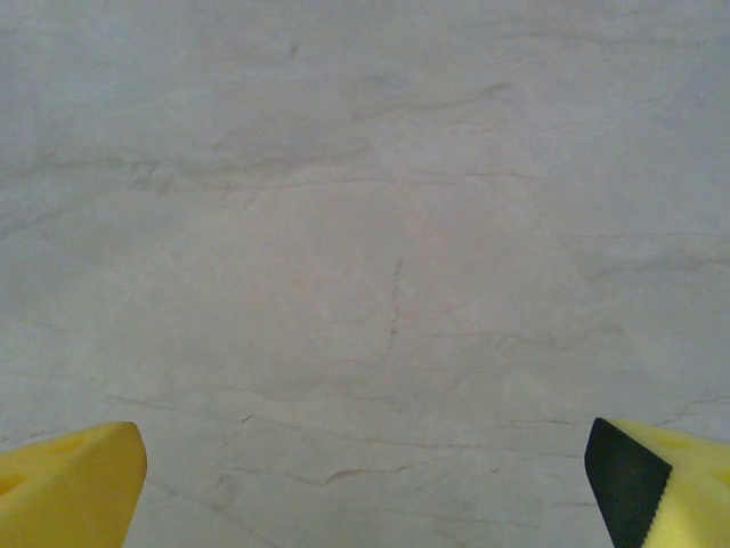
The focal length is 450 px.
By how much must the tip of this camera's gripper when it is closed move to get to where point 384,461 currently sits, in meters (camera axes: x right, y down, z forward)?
(0.007, 0.027, 0.057)

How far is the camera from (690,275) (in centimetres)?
19.6

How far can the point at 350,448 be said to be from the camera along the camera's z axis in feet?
0.497

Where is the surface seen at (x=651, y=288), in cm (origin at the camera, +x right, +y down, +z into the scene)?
(12.6, 0.5, 19.1)

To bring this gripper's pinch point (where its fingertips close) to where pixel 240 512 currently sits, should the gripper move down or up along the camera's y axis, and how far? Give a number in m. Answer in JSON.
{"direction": "down", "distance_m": 0.039}

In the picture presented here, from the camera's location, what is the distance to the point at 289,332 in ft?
0.562

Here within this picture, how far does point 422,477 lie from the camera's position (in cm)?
14.8

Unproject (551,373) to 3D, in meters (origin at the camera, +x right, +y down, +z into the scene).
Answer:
(0.073, 0.037, 0.169)

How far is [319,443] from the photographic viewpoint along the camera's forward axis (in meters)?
0.152

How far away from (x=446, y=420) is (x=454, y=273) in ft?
0.201

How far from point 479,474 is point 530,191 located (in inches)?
5.21

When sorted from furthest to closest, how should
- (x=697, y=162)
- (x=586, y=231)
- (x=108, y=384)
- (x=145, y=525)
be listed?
(x=697, y=162), (x=586, y=231), (x=108, y=384), (x=145, y=525)

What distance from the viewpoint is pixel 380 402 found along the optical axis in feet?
0.524

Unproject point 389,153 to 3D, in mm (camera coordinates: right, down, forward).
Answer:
(15, -60, 222)

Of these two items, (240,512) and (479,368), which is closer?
(240,512)

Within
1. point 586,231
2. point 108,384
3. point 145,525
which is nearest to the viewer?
point 145,525

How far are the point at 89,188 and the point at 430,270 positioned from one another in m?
0.156

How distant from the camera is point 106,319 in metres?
0.169

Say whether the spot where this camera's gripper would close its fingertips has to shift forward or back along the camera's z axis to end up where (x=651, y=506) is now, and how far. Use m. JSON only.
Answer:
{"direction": "back", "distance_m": 0.018}

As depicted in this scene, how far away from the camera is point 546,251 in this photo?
197 mm

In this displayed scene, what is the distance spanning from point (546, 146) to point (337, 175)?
11.1 cm

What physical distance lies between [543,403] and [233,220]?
5.71 inches

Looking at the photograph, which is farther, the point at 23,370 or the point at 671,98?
the point at 671,98

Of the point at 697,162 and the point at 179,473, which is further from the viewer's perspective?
the point at 697,162

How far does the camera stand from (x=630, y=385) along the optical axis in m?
0.169

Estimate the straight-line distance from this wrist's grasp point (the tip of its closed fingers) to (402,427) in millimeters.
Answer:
67

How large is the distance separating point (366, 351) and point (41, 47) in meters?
0.249
